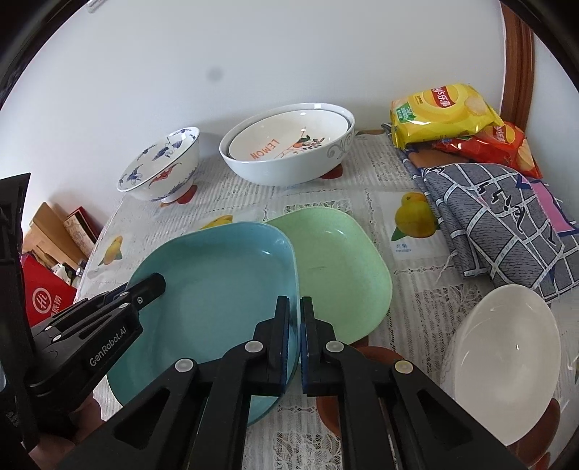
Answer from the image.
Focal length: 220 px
(1) In this photo, does the point at (x=284, y=396) lie less than 3 inches from the point the shot was taken from? Write 1 for yes and 0 for no.
Solution: 0
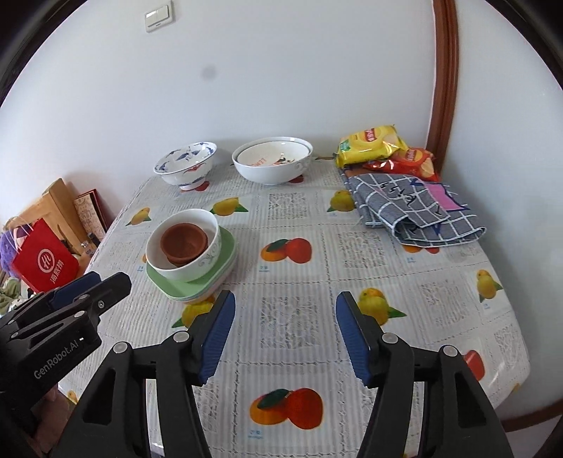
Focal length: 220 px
(2) In this photo, does the point at (x=276, y=359) lie less than 16 inches from the point the shot was taken from? Write 1 for yes and 0 for no.
Solution: 1
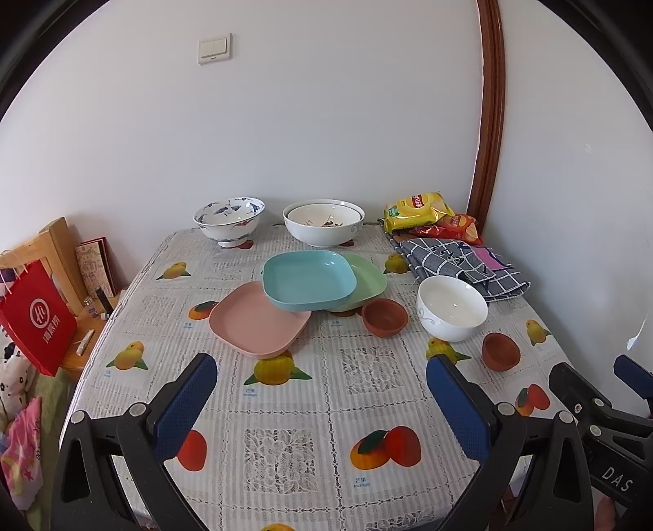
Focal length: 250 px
(3) In this photo, does the point at (x=365, y=295) lie less than 8.8 inches from the point the shot was taken from? Write 1 for yes and 0 for no.
Solution: 0
